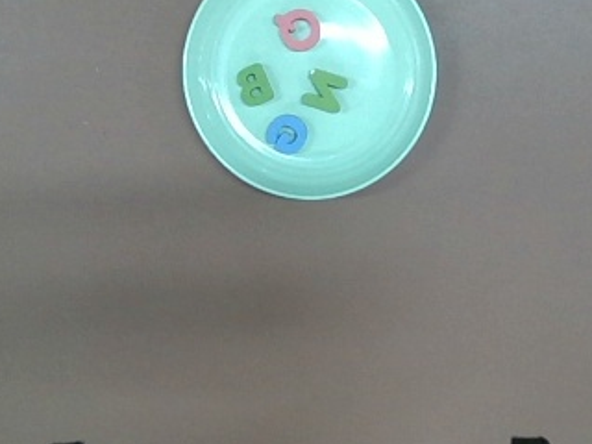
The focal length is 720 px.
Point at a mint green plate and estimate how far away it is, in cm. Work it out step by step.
Position in the image: (311, 100)
Endpoints: (184, 71), (435, 71)
Apparent size = 435 - 184 = 251 px
True size ~ 19.7 cm
Distance = focal length * true size / apparent size = 720 * 19.7 / 251 = 56.5 cm
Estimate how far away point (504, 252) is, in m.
0.60
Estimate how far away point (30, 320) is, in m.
0.62
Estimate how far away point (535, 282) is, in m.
0.60
